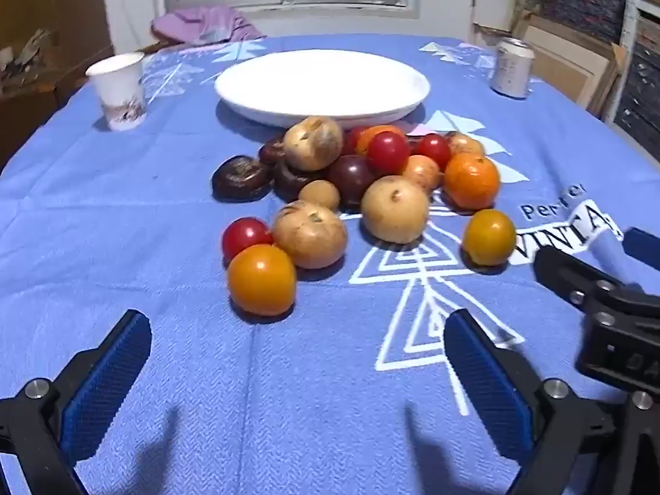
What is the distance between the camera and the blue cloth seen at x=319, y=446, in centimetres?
13.3 centimetres
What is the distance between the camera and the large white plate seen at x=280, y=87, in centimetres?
48.6 centimetres
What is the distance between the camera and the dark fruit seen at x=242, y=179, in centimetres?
28.0 centimetres
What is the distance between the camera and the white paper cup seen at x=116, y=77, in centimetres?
35.8 centimetres
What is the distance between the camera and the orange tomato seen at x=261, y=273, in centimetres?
18.2 centimetres
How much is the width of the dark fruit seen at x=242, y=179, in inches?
1.9 inches
